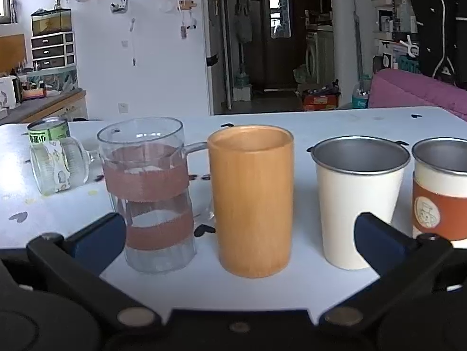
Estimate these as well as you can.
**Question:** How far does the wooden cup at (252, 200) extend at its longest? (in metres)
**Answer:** 0.14m.

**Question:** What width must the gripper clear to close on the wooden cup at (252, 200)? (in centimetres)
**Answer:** 6cm.

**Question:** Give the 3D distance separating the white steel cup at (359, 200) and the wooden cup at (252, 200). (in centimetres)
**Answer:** 8cm.

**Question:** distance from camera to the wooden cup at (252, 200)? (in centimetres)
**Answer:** 27cm.

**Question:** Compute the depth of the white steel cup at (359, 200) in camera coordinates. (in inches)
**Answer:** 10in.

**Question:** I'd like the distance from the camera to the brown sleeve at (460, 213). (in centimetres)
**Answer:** 24cm.

